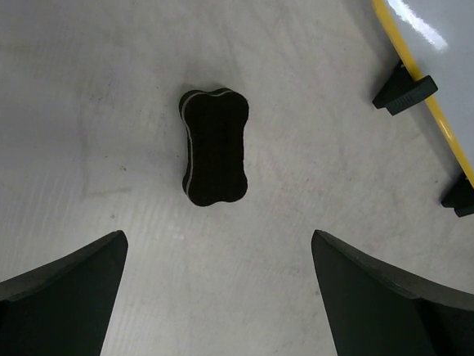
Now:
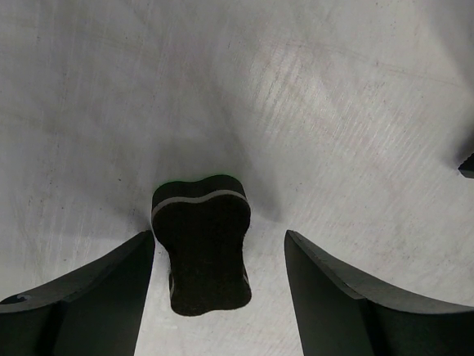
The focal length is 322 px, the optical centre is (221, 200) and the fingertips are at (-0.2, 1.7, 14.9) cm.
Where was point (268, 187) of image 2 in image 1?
[255, 105]
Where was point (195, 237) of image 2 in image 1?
[213, 124]
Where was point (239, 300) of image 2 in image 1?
[239, 192]
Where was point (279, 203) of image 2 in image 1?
[262, 119]
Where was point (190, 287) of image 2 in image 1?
[204, 173]
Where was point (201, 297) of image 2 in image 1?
[212, 185]
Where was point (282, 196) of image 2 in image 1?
[264, 113]
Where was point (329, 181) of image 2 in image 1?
[294, 104]
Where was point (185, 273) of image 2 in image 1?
[202, 159]
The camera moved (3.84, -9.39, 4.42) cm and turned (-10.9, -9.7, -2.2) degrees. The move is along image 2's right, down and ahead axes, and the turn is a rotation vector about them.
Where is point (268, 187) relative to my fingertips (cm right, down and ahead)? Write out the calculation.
Same point in image 1: (255, 105)
Lens distortion: small
Without the rotation = (255, 105) rotated by (10.9, 9.7, 2.2) degrees = (322, 31)
Parallax in y = 31 − 187 = -156 px
Pixels from centre = 31 − 200 = -169 px
Depth = (focal length × move down − pixels from centre × move ahead) / parallax = (322 × (-9.39) − (-169) × 4.42) / (-156) = (-3023.58 − (-746.98)) / (-156) = -2276.6 / (-156) = 14.6 cm
Right of the camera = (x − centre x) × depth / focal length = (268 − 221) × 14.6 / 322 = 2.1 cm
Down from the camera = (y − centre y) × depth / focal length = (187 − 200) × 14.6 / 322 = -0.6 cm
Offset = (right, down, depth) − fingertips = (2.1, -0.6, 14.6) − (-0.2, 1.7, 14.9) = (2.3, -2.3, -0.3) cm
Between the fingers? no
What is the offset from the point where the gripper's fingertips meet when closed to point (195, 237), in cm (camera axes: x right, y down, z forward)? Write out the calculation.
Same point in image 1: (213, 124)
Lens distortion: small
Without the rotation = (213, 124) rotated by (10.9, 9.7, 2.2) degrees = (274, 55)
Parallax in y = 55 − 237 = -182 px
Pixels from centre = 55 − 200 = -145 px
Depth = (focal length × move down − pixels from centre × move ahead) / parallax = (322 × (-9.39) − (-145) × 4.42) / (-182) = (-3023.58 − (-640.9)) / (-182) = -2382.68 / (-182) = 13.1 cm
Right of the camera = (x − centre x) × depth / focal length = (195 − 221) × 13.1 / 322 = -1.1 cm
Down from the camera = (y − centre y) × depth / focal length = (237 − 200) × 13.1 / 322 = 1.5 cm
Offset = (right, down, depth) − fingertips = (-1.1, 1.5, 13.1) − (-0.2, 1.7, 14.9) = (-0.9, -0.2, -1.8) cm
Between the fingers? maybe
